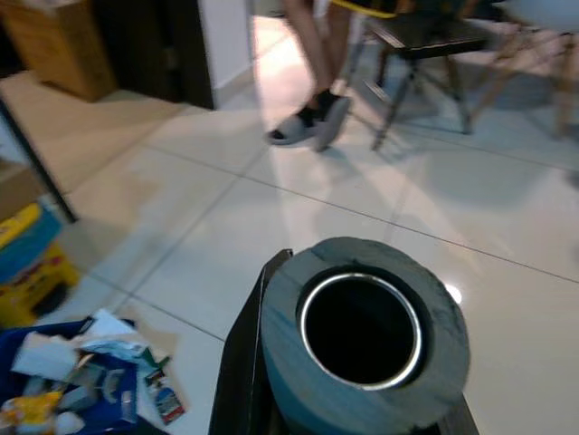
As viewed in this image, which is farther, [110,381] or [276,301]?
[110,381]

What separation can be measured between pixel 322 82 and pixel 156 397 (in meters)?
1.13

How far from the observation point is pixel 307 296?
0.06 meters

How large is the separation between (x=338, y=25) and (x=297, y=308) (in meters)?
1.40

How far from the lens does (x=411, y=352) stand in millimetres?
61

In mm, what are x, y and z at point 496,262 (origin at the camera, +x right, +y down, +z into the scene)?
(624, 153, 1095)

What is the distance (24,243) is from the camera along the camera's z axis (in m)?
0.83

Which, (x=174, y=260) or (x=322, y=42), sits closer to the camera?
(x=174, y=260)

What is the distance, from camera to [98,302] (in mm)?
979

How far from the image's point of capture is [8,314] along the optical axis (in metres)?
0.87

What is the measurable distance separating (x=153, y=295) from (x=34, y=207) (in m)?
0.36

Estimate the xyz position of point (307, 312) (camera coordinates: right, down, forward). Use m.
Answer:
(0.003, 0.017, 0.061)

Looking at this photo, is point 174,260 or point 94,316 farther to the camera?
point 174,260

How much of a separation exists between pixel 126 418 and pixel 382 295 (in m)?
0.90

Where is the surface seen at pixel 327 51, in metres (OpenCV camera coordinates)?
(0.135, -0.592, 1.337)

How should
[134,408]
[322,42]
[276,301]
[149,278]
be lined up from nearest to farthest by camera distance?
[276,301] → [134,408] → [149,278] → [322,42]

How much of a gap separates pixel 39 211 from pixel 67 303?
0.27 meters

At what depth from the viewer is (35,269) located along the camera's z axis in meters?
0.88

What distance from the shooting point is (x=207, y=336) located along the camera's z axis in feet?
3.03

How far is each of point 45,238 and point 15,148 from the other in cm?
29.9

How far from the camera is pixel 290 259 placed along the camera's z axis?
6.7 centimetres

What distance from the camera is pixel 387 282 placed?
6.5 cm

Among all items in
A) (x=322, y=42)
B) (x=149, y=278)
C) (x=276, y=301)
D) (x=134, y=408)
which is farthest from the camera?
(x=322, y=42)
